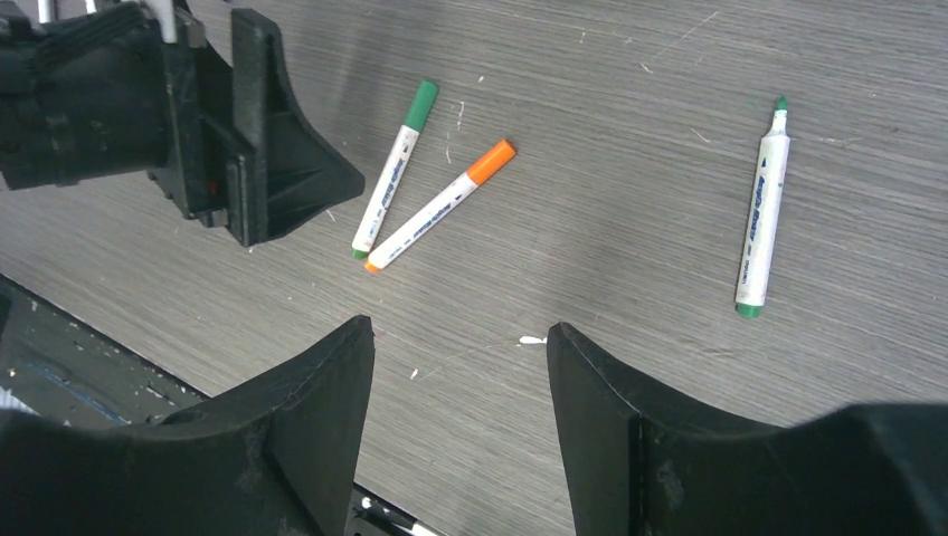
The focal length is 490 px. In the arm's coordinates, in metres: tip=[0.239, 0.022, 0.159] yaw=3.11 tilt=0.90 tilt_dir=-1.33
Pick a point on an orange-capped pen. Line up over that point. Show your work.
Orange-capped pen: pixel (442, 206)
Spot straight below the gripper: (542, 298)
Gap right in the picture ≈ -0.061 m
Gap up in the picture ≈ 0.057 m
Picture right, in the arm's axes = (cos(yaw), sin(yaw)) = (cos(3.11), sin(3.11)) = (-1.000, 0.032)
Picture up, in the arm's axes = (-sin(yaw), cos(yaw)) = (-0.032, -1.000)
Move = gap right × picture right + gap up × picture up = -0.061 × (-1.000, 0.032) + 0.057 × (-0.032, -1.000) = (0.059, -0.059) m
Goal = tip + move = (0.239, 0.022) + (0.059, -0.059) = (0.298, -0.037) m
Distance to move = √(0.059² + (-0.059)²) = 0.083 m
Already lined up (within 0.02 m)? 0.083 ≥ 0.02, so no
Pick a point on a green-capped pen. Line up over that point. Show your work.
Green-capped pen: pixel (392, 184)
Spot straight below the gripper: (542, 298)
Gap right in the picture ≈ -0.096 m
Gap up in the picture ≈ 0.072 m
Picture right, in the arm's axes = (cos(yaw), sin(yaw)) = (cos(3.11), sin(3.11)) = (-1.000, 0.032)
Picture up, in the arm's axes = (-sin(yaw), cos(yaw)) = (-0.032, -1.000)
Move = gap right × picture right + gap up × picture up = -0.096 × (-1.000, 0.032) + 0.072 × (-0.032, -1.000) = (0.094, -0.075) m
Goal = tip + move = (0.239, 0.022) + (0.094, -0.075) = (0.333, -0.053) m
Distance to move = √(0.094² + (-0.075)²) = 0.120 m
Already lined up (within 0.02 m)? 0.120 ≥ 0.02, so no
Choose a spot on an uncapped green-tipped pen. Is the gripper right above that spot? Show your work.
Uncapped green-tipped pen: pixel (762, 213)
Spot straight below the gripper: (542, 298)
Gap right in the picture ≈ 0.115 m
Gap up in the picture ≈ 0.047 m
Picture right, in the arm's axes = (cos(yaw), sin(yaw)) = (cos(3.11), sin(3.11)) = (-1.000, 0.032)
Picture up, in the arm's axes = (-sin(yaw), cos(yaw)) = (-0.032, -1.000)
Move = gap right × picture right + gap up × picture up = 0.115 × (-1.000, 0.032) + 0.047 × (-0.032, -1.000) = (-0.117, -0.043) m
Goal = tip + move = (0.239, 0.022) + (-0.117, -0.043) = (0.122, -0.021) m
Distance to move = √((-0.117)² + (-0.043)²) = 0.125 m
Lined up (within 0.02 m)? 0.125 ≥ 0.02, so no
